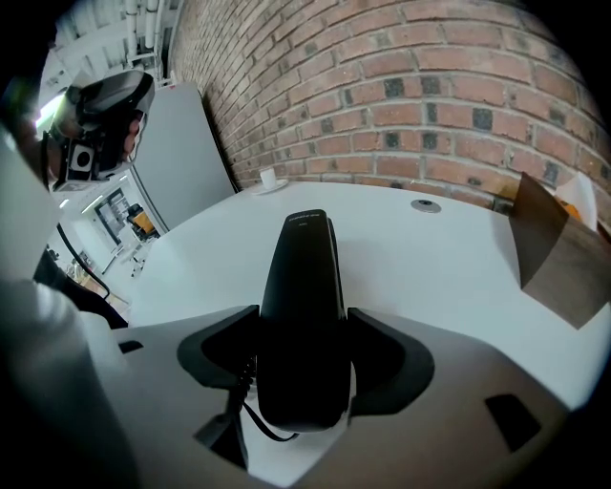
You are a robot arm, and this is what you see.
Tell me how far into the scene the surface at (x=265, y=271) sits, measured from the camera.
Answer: Maybe 18.8 cm.
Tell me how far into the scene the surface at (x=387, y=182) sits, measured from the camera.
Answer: Maybe 33.3 cm.
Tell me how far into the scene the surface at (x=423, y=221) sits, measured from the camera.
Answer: Maybe 19.5 cm.
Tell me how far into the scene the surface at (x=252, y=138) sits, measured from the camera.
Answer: Maybe 58.7 cm.
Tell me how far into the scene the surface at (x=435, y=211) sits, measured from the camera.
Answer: Maybe 20.2 cm.
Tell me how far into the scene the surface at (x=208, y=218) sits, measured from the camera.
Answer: Maybe 45.6 cm.
